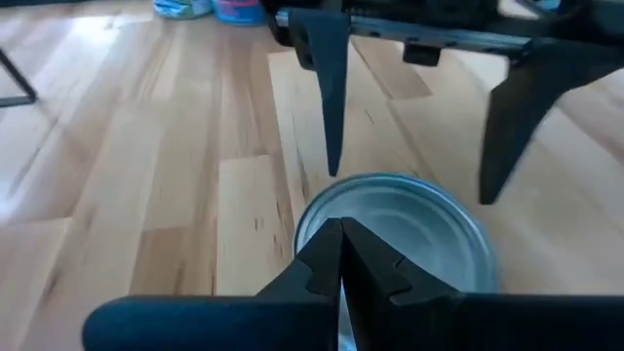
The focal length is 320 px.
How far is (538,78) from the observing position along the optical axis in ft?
0.467

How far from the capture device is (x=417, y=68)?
29.4 cm

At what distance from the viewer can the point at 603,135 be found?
0.228 meters

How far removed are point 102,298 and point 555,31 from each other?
0.837 ft

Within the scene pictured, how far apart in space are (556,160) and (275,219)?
19.3cm

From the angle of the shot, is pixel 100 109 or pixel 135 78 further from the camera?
pixel 135 78

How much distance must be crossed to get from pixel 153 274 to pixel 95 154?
0.385ft

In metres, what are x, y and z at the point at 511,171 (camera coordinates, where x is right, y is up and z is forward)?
(0.094, 0.003, 0.149)

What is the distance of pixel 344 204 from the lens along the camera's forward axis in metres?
0.146

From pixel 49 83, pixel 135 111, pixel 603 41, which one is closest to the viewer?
pixel 603 41

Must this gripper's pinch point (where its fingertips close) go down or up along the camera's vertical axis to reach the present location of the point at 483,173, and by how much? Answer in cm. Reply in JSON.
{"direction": "up", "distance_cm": 2.2}

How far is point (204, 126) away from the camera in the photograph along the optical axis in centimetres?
24.4

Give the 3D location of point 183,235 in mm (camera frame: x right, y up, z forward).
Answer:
(-74, -33, 179)

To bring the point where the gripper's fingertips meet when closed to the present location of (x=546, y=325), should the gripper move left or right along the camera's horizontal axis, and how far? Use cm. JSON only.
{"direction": "right", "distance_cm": 1.6}

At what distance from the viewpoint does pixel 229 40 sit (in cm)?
34.0

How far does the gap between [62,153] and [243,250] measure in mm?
164

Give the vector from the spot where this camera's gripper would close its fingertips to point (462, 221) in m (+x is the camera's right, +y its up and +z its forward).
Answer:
(0.053, 0.001, 0.024)

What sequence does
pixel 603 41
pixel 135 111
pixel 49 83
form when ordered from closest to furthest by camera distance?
pixel 603 41, pixel 135 111, pixel 49 83

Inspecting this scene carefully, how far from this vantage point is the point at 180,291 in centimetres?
15.8

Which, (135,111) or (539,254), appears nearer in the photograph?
(539,254)

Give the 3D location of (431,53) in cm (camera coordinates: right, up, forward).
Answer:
(6.6, 7.0, 17.6)

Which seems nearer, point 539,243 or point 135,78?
point 539,243

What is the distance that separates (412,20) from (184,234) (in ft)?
0.551

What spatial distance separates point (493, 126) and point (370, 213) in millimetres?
88

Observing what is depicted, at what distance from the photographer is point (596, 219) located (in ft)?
0.592

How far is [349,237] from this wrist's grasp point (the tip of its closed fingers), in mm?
22

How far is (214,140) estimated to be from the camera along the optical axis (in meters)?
0.233
